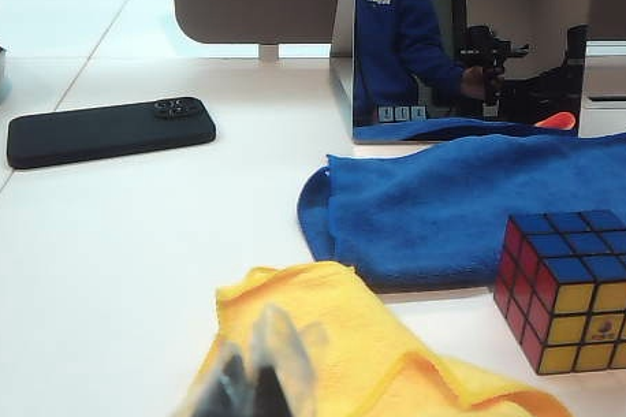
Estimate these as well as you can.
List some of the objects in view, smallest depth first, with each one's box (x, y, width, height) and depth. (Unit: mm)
- black smartphone: [7, 97, 209, 73], 506 mm
- blue cloth: [353, 118, 224, 24], 534 mm

